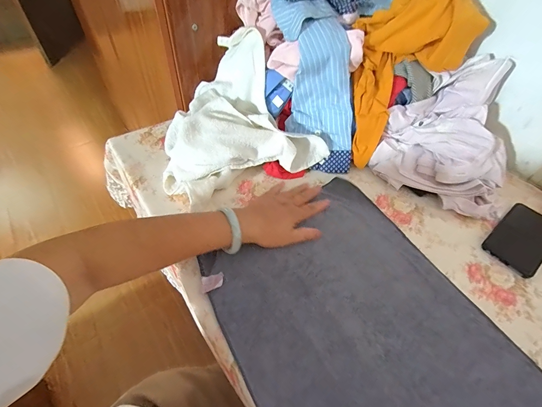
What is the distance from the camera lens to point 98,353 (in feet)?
3.24

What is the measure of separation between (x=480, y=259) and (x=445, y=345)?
176 mm

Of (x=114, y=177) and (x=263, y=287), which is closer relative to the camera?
(x=263, y=287)

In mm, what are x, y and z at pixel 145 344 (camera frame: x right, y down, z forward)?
(-462, 520, 1034)

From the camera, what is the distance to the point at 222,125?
0.53m

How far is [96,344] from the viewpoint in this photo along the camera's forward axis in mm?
991

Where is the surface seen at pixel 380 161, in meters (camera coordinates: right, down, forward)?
(0.225, -0.086, 0.575)

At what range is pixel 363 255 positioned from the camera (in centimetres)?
45.4

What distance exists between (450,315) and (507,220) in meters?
0.24

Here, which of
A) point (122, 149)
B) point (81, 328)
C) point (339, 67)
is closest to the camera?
point (339, 67)

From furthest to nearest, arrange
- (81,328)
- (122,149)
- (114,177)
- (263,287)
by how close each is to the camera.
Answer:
(81,328) > (114,177) > (122,149) > (263,287)

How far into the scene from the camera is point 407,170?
1.822ft

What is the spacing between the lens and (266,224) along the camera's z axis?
17.51 inches

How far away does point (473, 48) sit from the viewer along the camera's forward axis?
0.59 metres

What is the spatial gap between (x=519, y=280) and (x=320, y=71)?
47.8 centimetres

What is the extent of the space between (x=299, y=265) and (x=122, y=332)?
2.969 feet

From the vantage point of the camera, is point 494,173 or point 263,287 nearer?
point 263,287

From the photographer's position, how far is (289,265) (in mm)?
440

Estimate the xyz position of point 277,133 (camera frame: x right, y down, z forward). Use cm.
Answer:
(1.3, -13.4, 54.2)

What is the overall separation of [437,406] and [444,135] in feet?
1.45

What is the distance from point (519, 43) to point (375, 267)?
1.718ft

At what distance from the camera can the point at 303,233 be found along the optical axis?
1.533 ft
